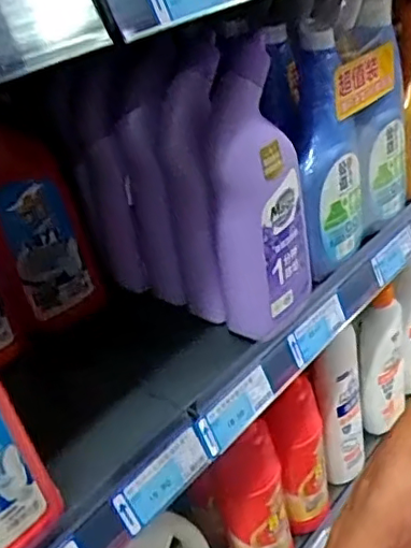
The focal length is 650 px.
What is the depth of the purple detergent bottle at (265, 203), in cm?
53.6
